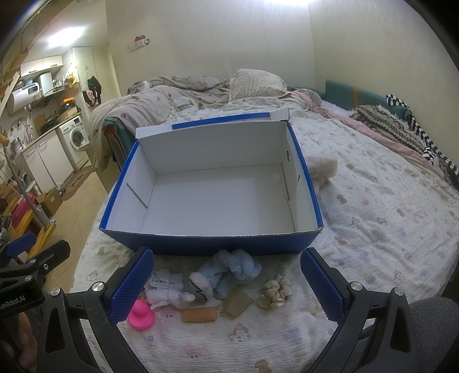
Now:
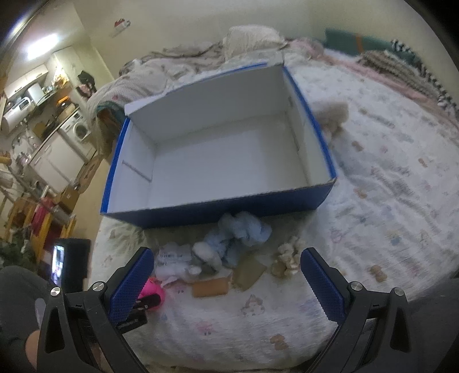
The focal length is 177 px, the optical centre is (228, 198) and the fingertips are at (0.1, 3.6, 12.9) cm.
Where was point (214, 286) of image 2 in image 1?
[203, 313]
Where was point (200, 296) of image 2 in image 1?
[189, 321]
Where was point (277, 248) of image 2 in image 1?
[264, 284]
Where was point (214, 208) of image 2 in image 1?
[212, 244]
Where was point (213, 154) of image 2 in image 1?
[210, 193]
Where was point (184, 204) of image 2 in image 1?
[185, 236]
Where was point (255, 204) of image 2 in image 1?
[251, 244]
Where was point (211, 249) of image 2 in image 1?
[206, 279]
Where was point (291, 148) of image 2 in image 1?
[283, 198]
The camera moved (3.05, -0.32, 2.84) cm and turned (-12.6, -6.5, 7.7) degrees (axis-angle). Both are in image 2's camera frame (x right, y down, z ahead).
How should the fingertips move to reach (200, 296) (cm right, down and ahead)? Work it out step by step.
In image 1: (189, 321)
Lens distortion: large, but it mostly cancels out here
Without the rotation = (189, 321) rotated by (12.6, 6.5, -7.7) degrees = (225, 271)
Parallax in x = 225 - 200 = 25 px
Pixels from centre = 225 - 228 = -3 px
Depth = (focal length × move right - pixels from centre × move ahead) / parallax = (177 × 3.05 - (-3) × 2.84) / 25 = (539.85 - (-8.52)) / 25 = 548.37 / 25 = 21.9 cm
Right of the camera ≈ -3.9 cm
Down from the camera ≈ 13.6 cm
Offset = (right, down, depth) - fingertips = (-3.9, 13.6, 21.9) - (0.1, 3.6, 12.9) = (-4.0, 10.0, 9.0) cm
Would the fingertips close on that exact spot? no
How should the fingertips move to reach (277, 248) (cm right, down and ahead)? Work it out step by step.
In image 1: (264, 284)
Lens distortion: too large to triangulate
Estimated depth ≈ 24.0 cm
Right of the camera ≈ 7.0 cm
Down from the camera ≈ 7.2 cm
Offset = (right, down, depth) - fingertips = (7.0, 7.2, 24.0) - (0.1, 3.6, 12.9) = (6.9, 3.6, 11.1) cm
Would the fingertips close on that exact spot? no
